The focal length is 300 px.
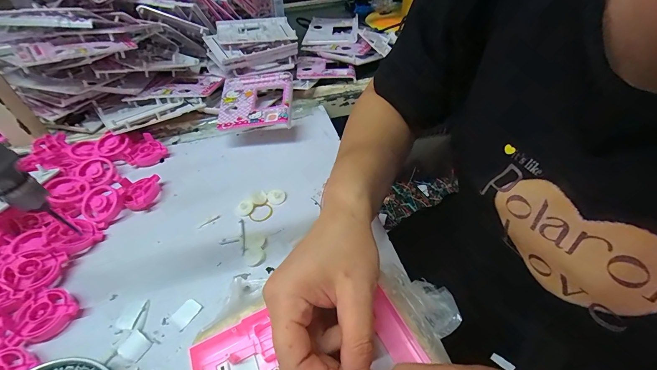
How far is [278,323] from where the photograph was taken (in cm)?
18.0

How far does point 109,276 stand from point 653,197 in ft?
1.518

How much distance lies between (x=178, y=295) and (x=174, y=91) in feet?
1.140

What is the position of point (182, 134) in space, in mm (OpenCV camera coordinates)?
(-248, -85, 514)

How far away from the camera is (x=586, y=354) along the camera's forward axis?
0.299 meters

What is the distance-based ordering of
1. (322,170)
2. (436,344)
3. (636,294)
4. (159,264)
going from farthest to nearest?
(322,170)
(159,264)
(436,344)
(636,294)

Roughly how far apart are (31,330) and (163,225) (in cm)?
14.9

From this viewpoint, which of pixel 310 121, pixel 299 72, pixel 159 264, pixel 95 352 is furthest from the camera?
pixel 299 72

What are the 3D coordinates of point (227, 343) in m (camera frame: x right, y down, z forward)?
(-0.083, 0.130, 0.249)

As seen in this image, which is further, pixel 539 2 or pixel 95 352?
pixel 95 352

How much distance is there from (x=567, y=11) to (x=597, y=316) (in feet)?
0.626

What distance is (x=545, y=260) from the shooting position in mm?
216

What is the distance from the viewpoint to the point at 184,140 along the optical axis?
50.6cm

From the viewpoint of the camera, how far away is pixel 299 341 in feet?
0.581

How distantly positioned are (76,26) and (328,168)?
427 millimetres

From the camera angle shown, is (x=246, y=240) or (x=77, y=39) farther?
(x=77, y=39)

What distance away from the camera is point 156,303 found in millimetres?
314

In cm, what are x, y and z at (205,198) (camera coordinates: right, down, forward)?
(-16.9, 1.8, 41.8)

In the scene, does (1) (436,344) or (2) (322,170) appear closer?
(1) (436,344)

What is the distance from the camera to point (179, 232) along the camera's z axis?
1.233 ft

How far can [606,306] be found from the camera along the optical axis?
18.8cm

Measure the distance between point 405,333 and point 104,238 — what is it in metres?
0.368

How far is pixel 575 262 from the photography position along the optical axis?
0.195 m
